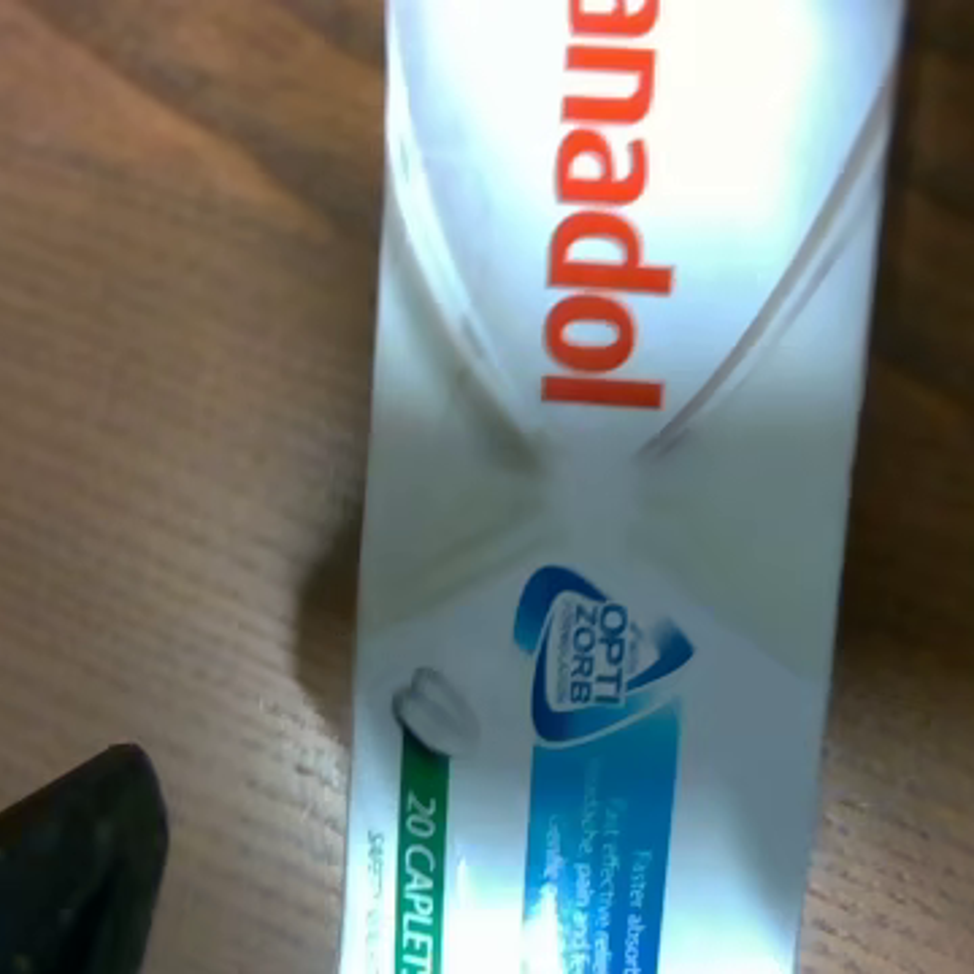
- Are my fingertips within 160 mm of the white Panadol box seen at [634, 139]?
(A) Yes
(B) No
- (A)
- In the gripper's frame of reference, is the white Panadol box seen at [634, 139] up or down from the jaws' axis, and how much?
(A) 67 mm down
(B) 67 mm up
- (B)
